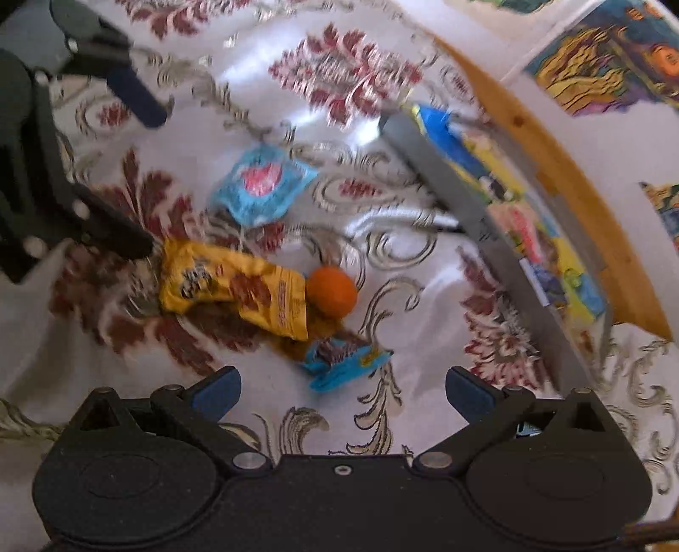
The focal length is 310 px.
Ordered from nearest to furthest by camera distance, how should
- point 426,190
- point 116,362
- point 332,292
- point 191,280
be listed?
point 116,362, point 191,280, point 332,292, point 426,190

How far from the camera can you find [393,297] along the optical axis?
9.61 inches

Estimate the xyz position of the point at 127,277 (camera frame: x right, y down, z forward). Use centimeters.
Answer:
(-11.5, -0.8, 14.2)

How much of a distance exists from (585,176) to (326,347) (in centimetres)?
47.8

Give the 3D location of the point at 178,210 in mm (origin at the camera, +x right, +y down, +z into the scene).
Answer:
(-124, -62, 211)

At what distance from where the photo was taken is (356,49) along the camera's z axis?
0.323m

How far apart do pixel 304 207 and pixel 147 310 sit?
148 mm

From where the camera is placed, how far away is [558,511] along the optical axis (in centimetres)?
3.5

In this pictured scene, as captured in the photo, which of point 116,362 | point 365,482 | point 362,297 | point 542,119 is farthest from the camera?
point 542,119

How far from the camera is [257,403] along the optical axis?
0.533 feet

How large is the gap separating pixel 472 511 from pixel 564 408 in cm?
4.7

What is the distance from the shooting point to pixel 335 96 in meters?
0.312

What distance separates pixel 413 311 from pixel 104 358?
8.29 inches

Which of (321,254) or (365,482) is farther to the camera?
(321,254)

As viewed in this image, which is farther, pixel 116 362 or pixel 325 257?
pixel 325 257

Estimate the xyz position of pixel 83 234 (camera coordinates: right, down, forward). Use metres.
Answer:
(-0.100, -0.022, 0.090)

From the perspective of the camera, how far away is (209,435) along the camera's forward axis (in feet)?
0.206

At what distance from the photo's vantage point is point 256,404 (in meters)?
0.162

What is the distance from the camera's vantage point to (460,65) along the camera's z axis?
434 mm

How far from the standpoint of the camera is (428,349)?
23.8cm

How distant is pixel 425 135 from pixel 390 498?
32.0cm

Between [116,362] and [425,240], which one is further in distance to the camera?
[425,240]

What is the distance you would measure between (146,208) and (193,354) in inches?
4.59
